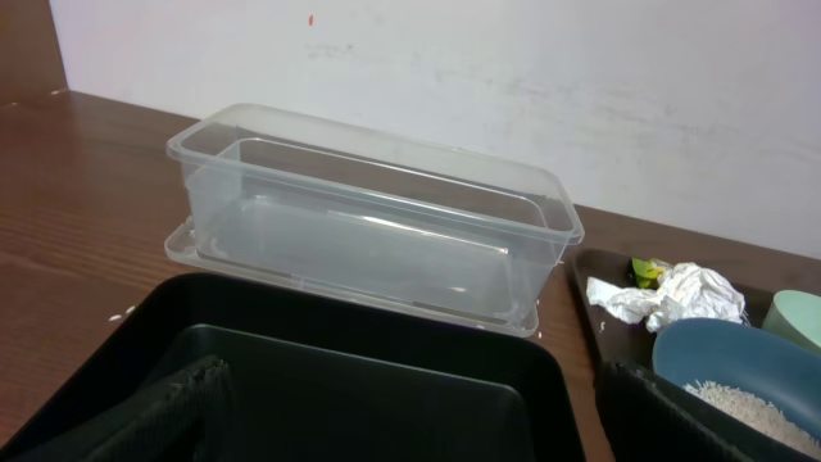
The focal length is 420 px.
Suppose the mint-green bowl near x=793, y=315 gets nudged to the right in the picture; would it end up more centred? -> no
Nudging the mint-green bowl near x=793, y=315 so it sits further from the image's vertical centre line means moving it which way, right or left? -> right
